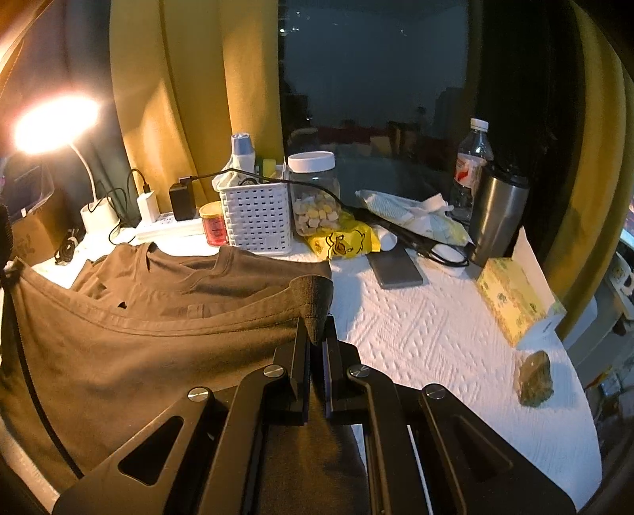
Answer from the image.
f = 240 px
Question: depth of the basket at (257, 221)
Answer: ~13.3 in

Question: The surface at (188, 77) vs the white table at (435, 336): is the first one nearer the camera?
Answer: no

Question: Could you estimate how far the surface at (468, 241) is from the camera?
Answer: ~12.8 in

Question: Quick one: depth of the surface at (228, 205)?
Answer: ~12.5 in

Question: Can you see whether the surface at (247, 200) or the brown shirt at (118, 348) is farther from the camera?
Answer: the surface at (247, 200)

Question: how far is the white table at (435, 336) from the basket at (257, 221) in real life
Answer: ~10.8 in

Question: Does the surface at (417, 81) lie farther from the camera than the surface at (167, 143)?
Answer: yes

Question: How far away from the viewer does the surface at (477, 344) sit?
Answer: ~8.9 in

